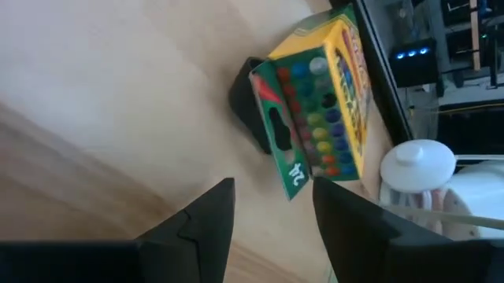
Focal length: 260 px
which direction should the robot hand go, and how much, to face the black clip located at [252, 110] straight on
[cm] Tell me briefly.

Jog 1.1 cm to the left and 2.9 cm up.

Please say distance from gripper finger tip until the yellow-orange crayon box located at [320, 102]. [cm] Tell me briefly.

About 4.5 cm.

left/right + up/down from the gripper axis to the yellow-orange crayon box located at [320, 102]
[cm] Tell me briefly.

You'd move 2.1 cm to the right and 3.3 cm up.

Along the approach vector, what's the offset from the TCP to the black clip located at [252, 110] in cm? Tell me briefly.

I'd say 2.3 cm.

